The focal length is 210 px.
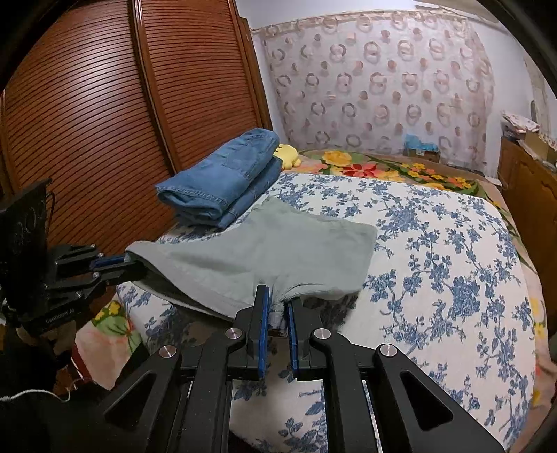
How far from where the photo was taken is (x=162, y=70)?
2.081 ft

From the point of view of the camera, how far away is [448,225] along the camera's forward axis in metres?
0.274

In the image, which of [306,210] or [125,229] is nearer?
[306,210]

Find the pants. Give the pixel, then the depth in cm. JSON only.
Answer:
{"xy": [279, 244], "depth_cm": 20.6}

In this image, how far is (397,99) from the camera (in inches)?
55.30

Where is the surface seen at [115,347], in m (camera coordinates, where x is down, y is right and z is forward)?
(0.340, -0.502, 0.471)

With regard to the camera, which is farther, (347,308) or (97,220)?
(97,220)

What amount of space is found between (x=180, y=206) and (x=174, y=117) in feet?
2.203

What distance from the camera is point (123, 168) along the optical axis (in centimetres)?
67.7

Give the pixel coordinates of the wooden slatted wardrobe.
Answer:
[104, 105]

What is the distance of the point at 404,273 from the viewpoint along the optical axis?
0.234m

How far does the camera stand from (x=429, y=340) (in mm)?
160

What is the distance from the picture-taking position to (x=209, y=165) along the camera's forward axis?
1.416 feet

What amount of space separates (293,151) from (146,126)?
2.847ft

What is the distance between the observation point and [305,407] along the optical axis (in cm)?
14.4

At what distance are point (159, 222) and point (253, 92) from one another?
3.169 feet

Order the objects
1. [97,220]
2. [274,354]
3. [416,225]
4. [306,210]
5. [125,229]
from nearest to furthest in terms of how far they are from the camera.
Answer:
[274,354], [416,225], [306,210], [97,220], [125,229]

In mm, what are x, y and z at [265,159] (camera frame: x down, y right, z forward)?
(-169, -23, 441)

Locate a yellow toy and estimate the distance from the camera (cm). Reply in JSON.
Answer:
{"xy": [287, 153], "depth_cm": 122.3}

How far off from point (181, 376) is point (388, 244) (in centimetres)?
29.2
